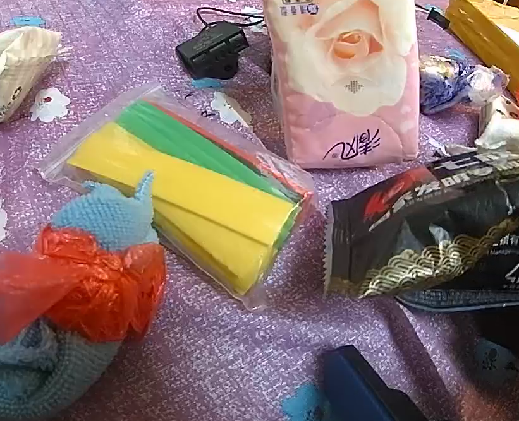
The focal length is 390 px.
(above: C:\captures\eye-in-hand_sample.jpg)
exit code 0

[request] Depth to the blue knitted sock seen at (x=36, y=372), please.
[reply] 7.1 centimetres.
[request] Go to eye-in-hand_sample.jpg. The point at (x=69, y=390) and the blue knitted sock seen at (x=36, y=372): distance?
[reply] 0.9 centimetres.
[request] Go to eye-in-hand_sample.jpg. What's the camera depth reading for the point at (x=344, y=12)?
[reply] 12.0 centimetres.
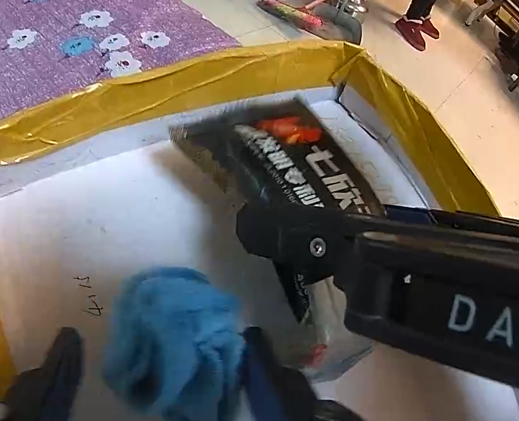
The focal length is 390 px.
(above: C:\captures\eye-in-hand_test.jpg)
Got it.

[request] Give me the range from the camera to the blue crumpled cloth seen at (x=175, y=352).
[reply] 11.4 centimetres.
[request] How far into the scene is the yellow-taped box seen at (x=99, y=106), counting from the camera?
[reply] 15.8 centimetres.
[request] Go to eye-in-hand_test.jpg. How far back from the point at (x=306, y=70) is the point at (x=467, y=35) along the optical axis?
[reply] 252.9 centimetres.
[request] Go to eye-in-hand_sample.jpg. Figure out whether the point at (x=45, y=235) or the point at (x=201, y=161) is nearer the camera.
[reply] The point at (x=45, y=235).
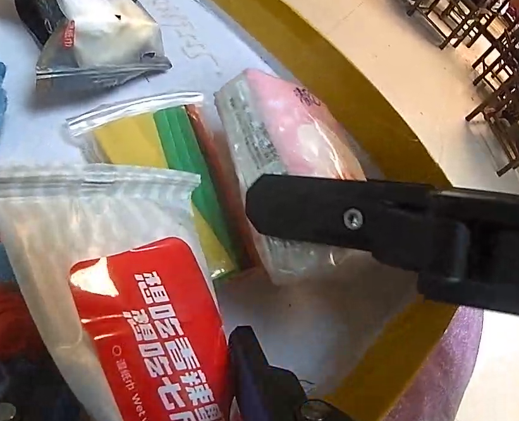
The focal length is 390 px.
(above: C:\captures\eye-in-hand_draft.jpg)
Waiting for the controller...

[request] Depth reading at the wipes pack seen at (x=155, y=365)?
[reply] 8.8 centimetres.
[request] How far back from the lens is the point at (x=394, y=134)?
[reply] 19.0 centimetres.
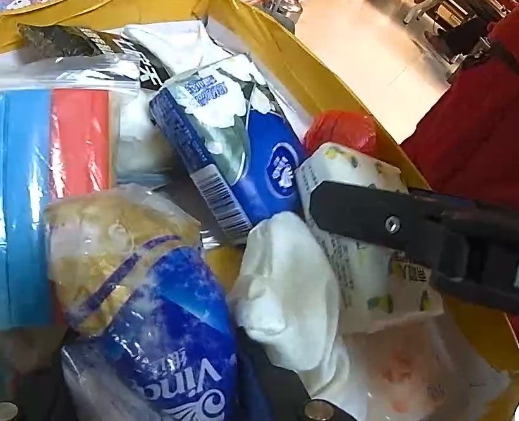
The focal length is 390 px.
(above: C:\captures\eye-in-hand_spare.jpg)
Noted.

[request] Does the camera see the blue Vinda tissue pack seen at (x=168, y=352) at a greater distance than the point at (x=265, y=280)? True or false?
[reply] False.
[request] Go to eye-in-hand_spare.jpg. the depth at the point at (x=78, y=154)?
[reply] 11.5 centimetres.
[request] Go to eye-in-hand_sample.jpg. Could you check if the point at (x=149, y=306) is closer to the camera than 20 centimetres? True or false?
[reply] True.
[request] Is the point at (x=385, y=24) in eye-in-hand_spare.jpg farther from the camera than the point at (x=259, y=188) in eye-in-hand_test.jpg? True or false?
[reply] True.
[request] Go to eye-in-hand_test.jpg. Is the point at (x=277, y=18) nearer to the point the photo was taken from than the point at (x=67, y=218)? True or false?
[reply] False.
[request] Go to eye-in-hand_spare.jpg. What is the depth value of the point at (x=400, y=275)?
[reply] 13.8 centimetres.
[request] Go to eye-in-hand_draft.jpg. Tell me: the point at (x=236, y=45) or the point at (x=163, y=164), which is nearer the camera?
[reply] The point at (x=163, y=164).
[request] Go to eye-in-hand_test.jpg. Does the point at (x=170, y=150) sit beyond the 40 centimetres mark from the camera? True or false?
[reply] False.
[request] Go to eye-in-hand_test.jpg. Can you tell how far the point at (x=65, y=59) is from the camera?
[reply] 21.4 centimetres.
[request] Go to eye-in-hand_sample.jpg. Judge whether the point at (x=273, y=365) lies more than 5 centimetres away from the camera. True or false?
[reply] True.
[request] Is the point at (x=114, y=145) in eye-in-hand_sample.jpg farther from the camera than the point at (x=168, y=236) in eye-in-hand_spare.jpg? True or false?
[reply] True.
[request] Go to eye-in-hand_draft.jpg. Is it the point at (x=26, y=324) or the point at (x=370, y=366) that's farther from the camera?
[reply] The point at (x=370, y=366).
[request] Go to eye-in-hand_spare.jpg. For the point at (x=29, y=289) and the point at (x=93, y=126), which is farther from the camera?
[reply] The point at (x=93, y=126).
